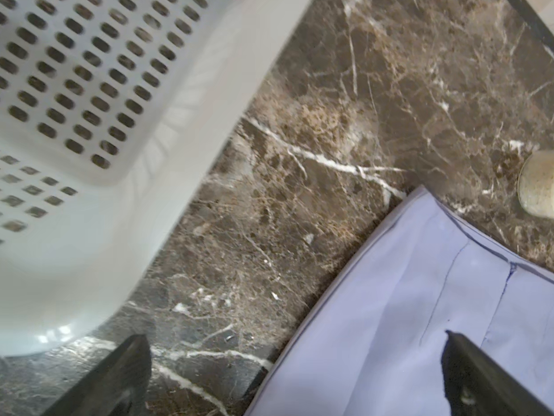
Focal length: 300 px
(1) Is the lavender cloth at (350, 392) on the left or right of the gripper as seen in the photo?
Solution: Right.
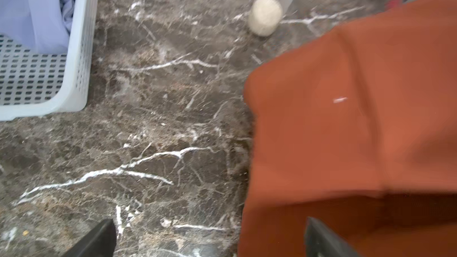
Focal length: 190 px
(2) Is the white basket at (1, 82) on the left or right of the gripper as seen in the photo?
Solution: Left.
